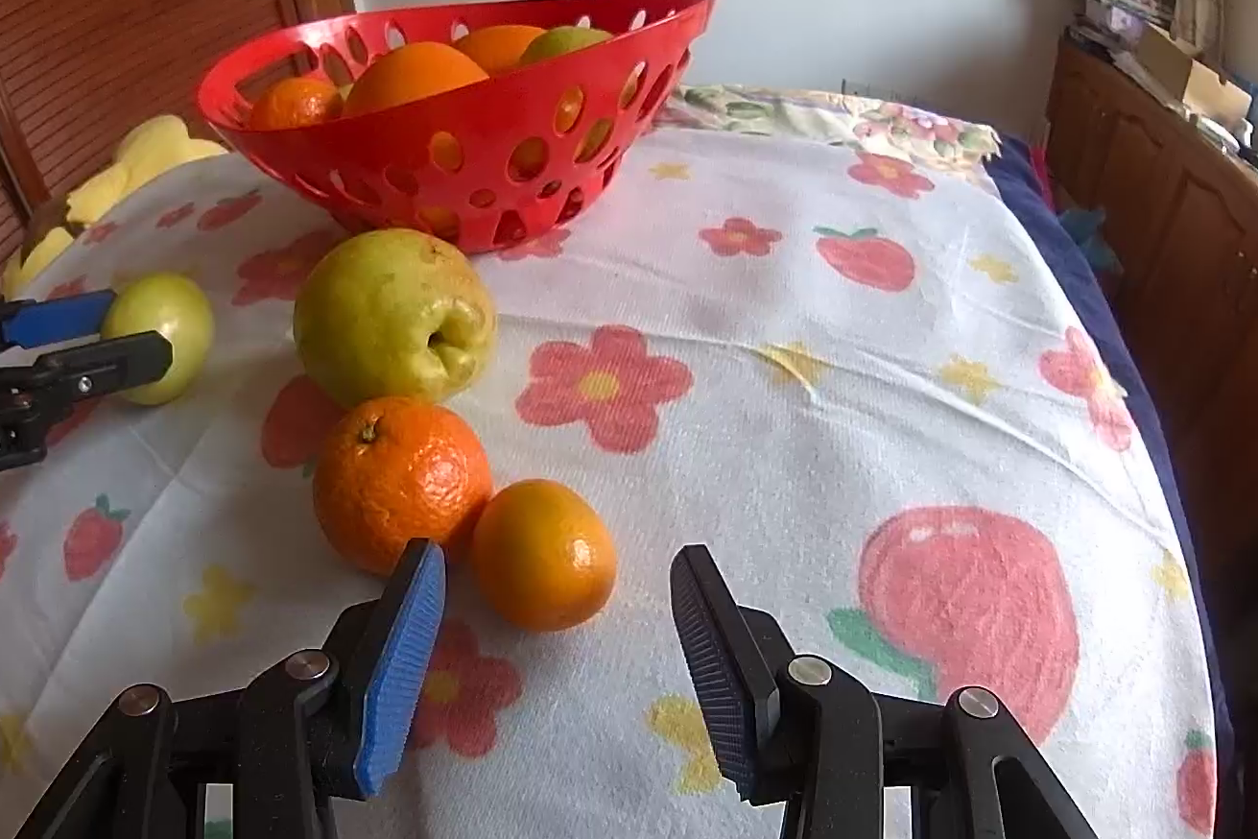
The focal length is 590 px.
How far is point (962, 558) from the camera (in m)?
0.133
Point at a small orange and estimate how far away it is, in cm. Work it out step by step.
Position in the image: (544, 555)
Endpoints: (487, 503), (597, 612)
Size in the image = sqrt((597 - 487)**2 + (612 - 503)**2) = 155 px
Physical size ~ 3.5 cm
Distance = focal length * physical size / size in the image = 590 * 3.5 / 155 = 13.3 cm
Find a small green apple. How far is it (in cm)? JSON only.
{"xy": [175, 318], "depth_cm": 19.4}
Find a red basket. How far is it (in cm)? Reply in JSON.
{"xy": [573, 54], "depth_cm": 15.5}
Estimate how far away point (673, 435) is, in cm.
17.6
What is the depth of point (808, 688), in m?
0.070
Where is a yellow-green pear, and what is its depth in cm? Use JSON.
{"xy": [392, 318], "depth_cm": 14.8}
